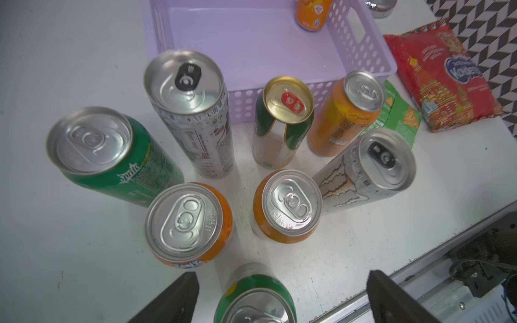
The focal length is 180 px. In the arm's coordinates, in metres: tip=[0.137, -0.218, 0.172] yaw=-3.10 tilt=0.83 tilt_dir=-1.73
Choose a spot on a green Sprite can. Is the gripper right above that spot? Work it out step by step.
Green Sprite can: at (92, 148)
Going straight down, the gripper lands at: (247, 255)
Error right in the picture ≈ -0.129 m
Error up in the picture ≈ 0.077 m
Picture right, in the arm's axes = (cos(yaw), sin(yaw)) = (cos(-3.10), sin(-3.10)) = (-0.999, -0.042)
Picture up, in the arm's axes = (-sin(yaw), cos(yaw)) = (0.042, -0.999)
Move = error right × picture right + error up × picture up = -0.129 × (-0.999, -0.042) + 0.077 × (0.042, -0.999) = (0.132, -0.072) m
Goal = tip + move = (0.137, -0.218) + (0.132, -0.072) = (0.269, -0.290) m
Length of the move = √(0.132² + (-0.072)²) = 0.150 m
Lined up (within 0.02 m)? 0.150 ≥ 0.02, so no
